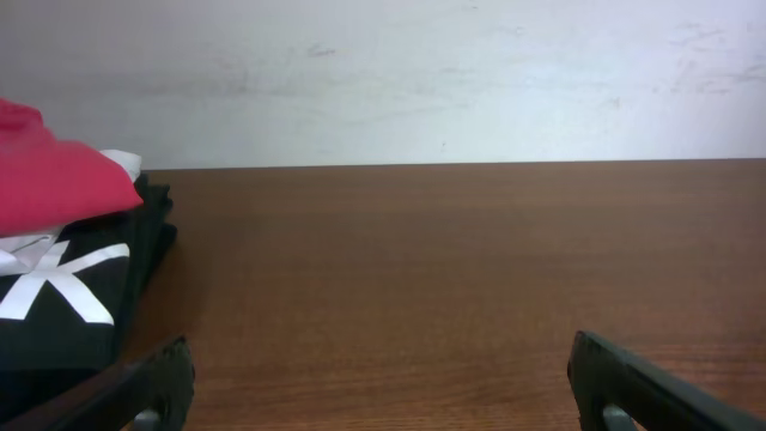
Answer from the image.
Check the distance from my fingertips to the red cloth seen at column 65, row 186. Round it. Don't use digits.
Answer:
Thirty-one centimetres.
